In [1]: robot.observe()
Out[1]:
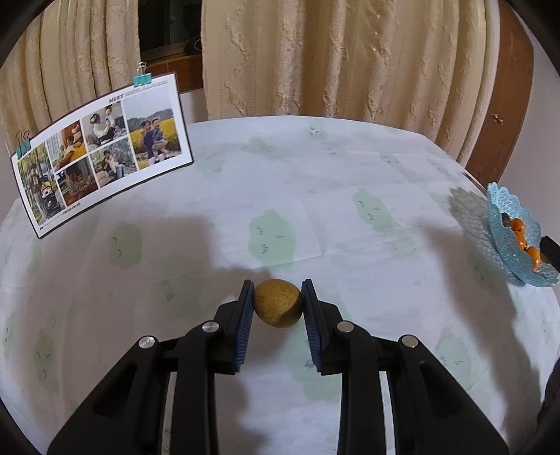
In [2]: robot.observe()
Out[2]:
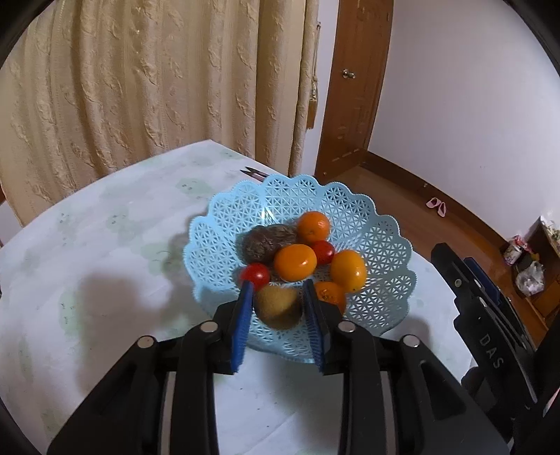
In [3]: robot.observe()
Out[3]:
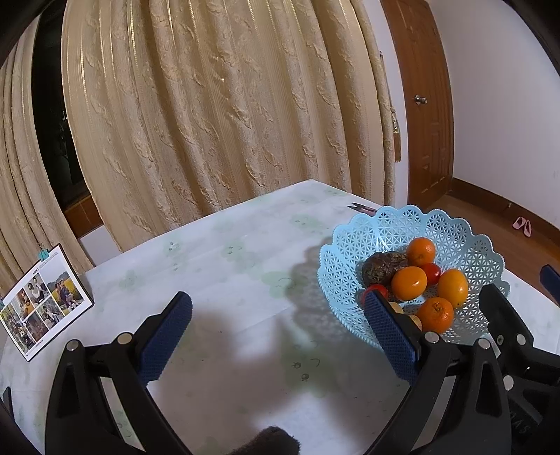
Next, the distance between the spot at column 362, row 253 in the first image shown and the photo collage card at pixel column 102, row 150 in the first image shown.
The distance is about 341 mm.
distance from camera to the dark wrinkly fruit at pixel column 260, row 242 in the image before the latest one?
Estimated at 208 mm.
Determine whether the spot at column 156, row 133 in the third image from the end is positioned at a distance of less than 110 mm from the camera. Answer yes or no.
no
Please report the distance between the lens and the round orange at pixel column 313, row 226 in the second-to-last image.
About 232 mm.
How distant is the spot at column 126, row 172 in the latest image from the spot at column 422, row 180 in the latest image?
Approximately 1830 mm.
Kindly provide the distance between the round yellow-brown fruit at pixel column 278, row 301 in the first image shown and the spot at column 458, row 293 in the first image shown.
Around 193 mm, point to point.
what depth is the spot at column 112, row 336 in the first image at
Roughly 119 mm.
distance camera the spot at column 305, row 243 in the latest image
336 mm from the camera.
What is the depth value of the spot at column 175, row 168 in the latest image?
Roughly 625 mm from the viewpoint.
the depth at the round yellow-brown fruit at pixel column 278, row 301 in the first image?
Depth: 104 mm.
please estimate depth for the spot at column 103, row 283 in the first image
It's about 150 mm away.
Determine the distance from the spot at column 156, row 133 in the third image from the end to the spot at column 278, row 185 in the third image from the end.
185 mm
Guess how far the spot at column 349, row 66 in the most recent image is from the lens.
Looks like 621 mm.
